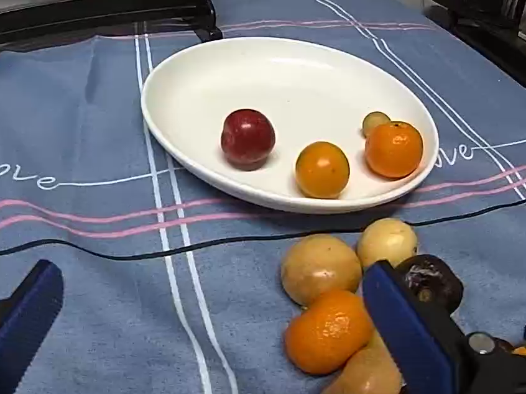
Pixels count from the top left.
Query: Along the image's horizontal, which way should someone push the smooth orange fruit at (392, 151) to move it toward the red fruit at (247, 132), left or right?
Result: Left.
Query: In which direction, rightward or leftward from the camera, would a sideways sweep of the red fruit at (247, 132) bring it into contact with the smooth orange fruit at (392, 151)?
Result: Rightward.
